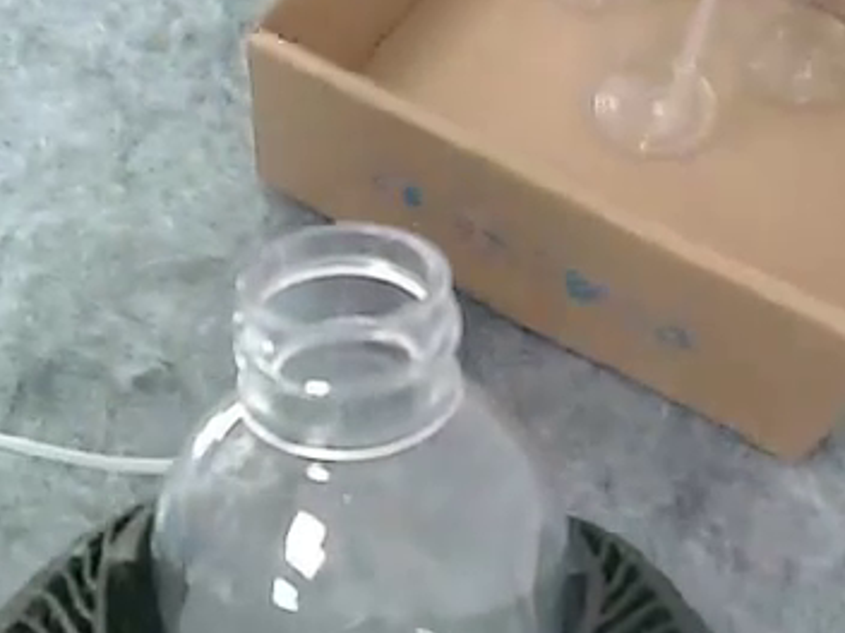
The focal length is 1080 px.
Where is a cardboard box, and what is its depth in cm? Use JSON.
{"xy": [754, 279], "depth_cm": 22.5}
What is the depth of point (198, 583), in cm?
11.4
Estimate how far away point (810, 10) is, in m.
0.304
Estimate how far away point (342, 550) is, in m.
0.108
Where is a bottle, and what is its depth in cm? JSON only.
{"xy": [361, 538], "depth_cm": 10.8}
